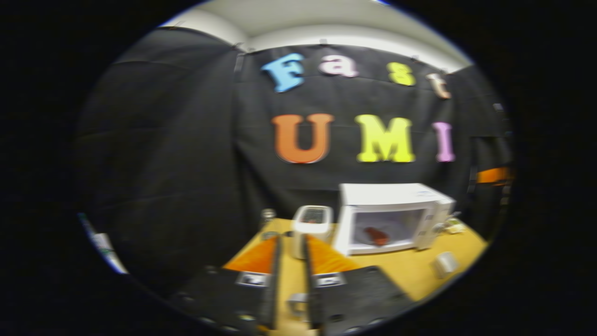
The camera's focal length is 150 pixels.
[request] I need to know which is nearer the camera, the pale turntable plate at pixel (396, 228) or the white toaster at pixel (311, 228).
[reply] white toaster
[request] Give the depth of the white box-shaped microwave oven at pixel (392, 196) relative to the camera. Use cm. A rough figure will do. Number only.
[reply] 40
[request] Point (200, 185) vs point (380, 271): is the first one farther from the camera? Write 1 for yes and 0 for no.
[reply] 1
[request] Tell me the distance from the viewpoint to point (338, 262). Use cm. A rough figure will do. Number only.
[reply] 9
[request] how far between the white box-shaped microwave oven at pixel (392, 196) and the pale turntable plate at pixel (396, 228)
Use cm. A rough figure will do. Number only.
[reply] 23
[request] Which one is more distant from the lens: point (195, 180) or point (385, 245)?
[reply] point (195, 180)
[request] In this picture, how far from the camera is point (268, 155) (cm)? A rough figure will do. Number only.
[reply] 76
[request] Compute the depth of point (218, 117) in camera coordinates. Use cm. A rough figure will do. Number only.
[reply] 63
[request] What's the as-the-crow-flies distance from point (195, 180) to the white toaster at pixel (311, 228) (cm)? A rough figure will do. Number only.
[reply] 54
